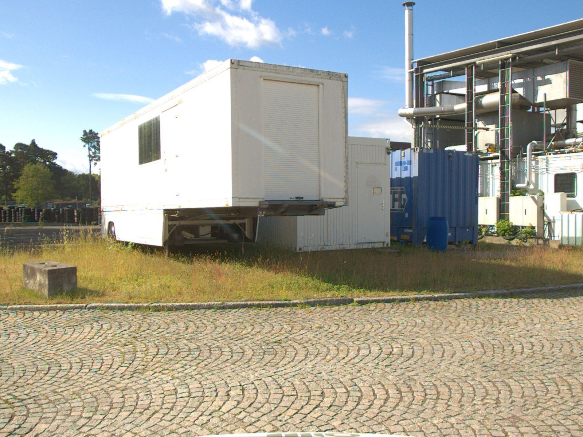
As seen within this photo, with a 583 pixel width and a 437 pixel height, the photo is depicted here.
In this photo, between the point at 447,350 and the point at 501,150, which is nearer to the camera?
the point at 447,350

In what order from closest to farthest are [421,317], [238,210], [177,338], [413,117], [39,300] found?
[177,338]
[421,317]
[39,300]
[238,210]
[413,117]

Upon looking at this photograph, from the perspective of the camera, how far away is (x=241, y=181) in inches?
403

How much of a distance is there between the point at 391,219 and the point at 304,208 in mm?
7486

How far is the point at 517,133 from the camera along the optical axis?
22254mm

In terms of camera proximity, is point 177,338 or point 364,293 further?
point 364,293

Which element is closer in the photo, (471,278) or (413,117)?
(471,278)

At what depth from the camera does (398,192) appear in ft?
57.1

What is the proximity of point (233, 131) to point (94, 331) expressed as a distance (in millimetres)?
4120

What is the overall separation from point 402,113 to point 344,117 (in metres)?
14.1

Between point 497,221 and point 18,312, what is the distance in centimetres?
1734

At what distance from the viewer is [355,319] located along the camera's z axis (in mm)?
8040

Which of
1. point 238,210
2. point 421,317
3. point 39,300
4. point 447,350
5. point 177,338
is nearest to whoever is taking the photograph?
point 447,350

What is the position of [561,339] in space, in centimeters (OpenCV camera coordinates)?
(311, 133, 683)

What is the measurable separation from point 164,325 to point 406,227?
10735mm

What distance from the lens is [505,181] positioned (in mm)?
21366

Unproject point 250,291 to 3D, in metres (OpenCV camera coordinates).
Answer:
(-0.67, 1.13, 9.57)

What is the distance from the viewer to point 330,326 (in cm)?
758

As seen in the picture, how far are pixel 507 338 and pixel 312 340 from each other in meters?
2.25

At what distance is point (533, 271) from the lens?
1131 cm

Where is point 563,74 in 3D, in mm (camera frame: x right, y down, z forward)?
(9284, -4673, 20197)

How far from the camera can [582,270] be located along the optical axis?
11.9 meters

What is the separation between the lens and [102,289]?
10.0 meters
